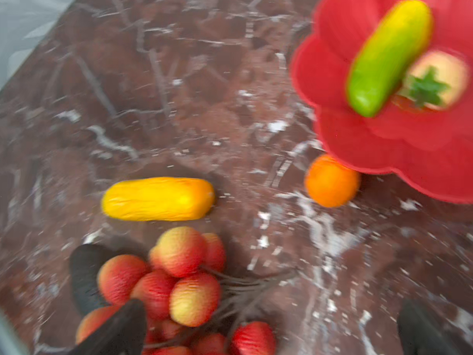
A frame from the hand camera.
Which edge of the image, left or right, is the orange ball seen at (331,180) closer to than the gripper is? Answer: right
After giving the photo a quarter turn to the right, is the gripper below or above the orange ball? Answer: above
